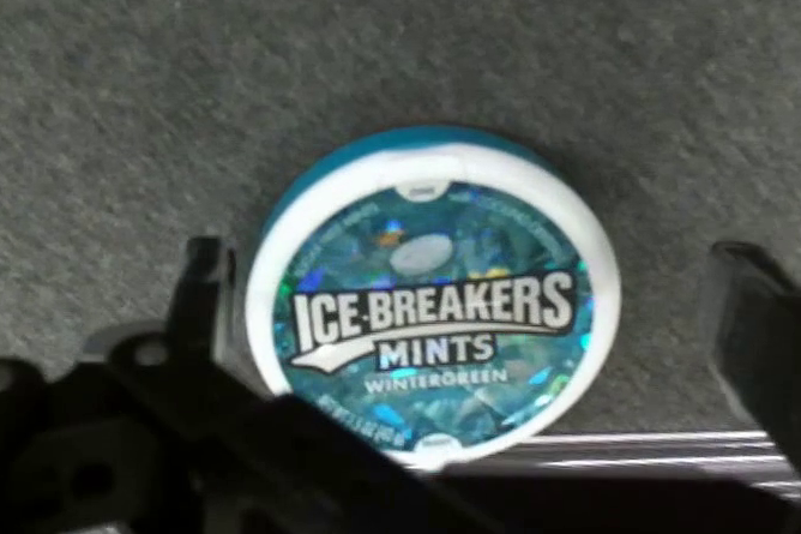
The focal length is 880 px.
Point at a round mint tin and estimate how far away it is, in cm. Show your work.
Location: (433, 303)
Edge pixels: (279, 204), (594, 377)
Apparent size = √((594 − 279)² + (377 − 204)²) = 359 px
True size ≈ 7.8 cm
Distance from the camera = focal length × true size ÷ apparent size = 880 × 7.8 ÷ 359 = 19.1 cm
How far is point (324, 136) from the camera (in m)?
0.185
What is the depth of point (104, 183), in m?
0.189
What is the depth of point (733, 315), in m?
0.152
